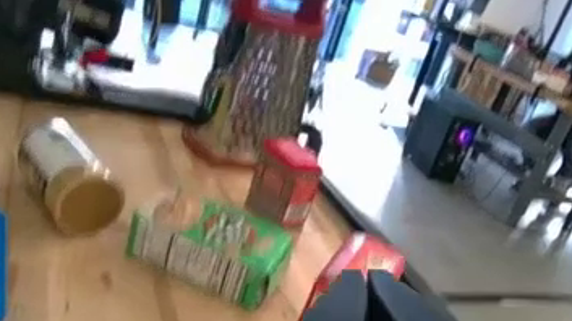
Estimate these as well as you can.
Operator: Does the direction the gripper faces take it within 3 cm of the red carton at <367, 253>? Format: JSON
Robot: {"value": false}
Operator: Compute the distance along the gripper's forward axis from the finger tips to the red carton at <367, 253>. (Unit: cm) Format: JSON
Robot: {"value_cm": 18.3}
